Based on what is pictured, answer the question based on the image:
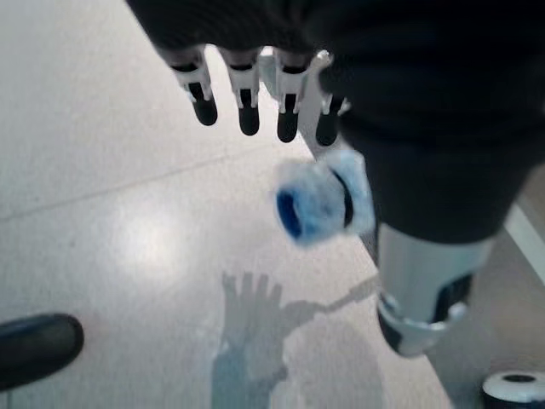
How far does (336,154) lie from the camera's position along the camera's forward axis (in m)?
0.194

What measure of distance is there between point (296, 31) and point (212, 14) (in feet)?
0.077

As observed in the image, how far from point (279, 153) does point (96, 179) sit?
11.21 inches

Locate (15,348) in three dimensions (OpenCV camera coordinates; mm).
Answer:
(-290, 143, 292)

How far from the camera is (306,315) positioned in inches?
14.63

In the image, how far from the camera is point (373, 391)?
1.147ft

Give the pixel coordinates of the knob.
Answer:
(319, 204)

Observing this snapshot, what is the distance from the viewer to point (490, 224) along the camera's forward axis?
66 millimetres

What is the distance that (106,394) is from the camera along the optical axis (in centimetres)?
30.4

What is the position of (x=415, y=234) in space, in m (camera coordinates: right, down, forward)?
(0.037, 0.004, 0.072)

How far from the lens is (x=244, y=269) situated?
0.381 m

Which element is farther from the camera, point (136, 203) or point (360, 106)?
point (136, 203)

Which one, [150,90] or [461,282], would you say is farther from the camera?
[150,90]

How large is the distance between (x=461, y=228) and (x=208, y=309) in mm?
339

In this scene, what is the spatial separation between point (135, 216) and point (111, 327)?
0.149m

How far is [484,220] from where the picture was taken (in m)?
0.065

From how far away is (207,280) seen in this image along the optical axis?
36.7cm

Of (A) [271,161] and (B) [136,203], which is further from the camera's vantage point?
(A) [271,161]
